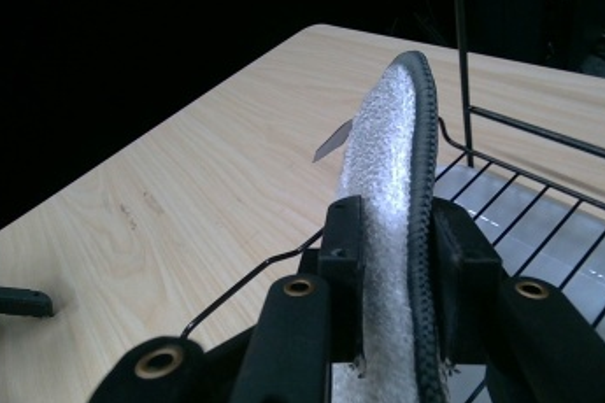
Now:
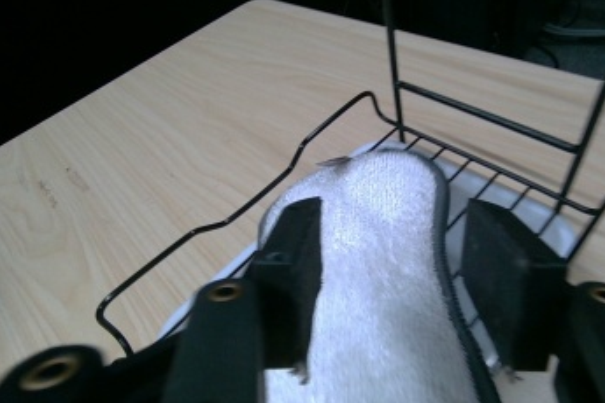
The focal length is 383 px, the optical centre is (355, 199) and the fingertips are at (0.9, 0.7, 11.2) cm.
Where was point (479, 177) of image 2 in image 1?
[560, 205]
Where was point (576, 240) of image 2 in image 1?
out of view
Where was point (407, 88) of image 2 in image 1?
[478, 112]
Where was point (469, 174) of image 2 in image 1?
[548, 201]
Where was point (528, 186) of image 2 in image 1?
out of view
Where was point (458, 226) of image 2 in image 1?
[539, 258]
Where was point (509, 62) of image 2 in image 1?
[581, 78]
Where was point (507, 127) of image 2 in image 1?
[592, 152]
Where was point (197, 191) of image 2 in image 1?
[263, 216]
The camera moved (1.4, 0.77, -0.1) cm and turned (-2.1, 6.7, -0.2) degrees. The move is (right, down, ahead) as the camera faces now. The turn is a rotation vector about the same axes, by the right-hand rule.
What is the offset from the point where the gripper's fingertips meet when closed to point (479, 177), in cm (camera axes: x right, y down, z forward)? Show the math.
In image 1: (560, 205)
Lens distortion: small
With the camera's turn undone = (560, 205) rotated by (2.1, -6.7, 0.2) degrees = (506, 192)
Parallax in x = 506 - 479 = 27 px
Pixels from centre = 506 - 355 = 151 px
Depth = (focal length * move right - pixels from centre * move ahead) / parallax = (383 * 1.4 - 151 * (-0.1)) / 27 = (536.2 - (-15.1)) / 27 = 551.3 / 27 = 20.4 cm
Right of the camera = (x - centre x) * depth / focal length = (479 - 355) * 20.4 / 383 = 6.6 cm
Down from the camera = (y - centre y) * depth / focal length = (177 - 199) * 20.4 / 383 = -1.2 cm
Offset = (right, down, depth) - fingertips = (6.6, -1.2, 20.4) - (0.9, 0.7, 11.2) = (5.7, -1.9, 9.2) cm
Is that point where the fingertips would close? no
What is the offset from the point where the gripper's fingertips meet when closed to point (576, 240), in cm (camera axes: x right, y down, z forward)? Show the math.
In image 1: out of view, so can't triangulate
Estimated depth ≈ 18.6 cm
Right of the camera = (x - centre x) * depth / focal length = (576 - 355) * 18.6 / 383 = 10.7 cm
Down from the camera = (y - centre y) * depth / focal length = (240 - 199) * 18.6 / 383 = 2.0 cm
Offset = (right, down, depth) - fingertips = (10.7, 2.0, 18.6) - (0.9, 0.7, 11.2) = (9.8, 1.3, 7.4) cm
Is that point where the fingertips would close? no
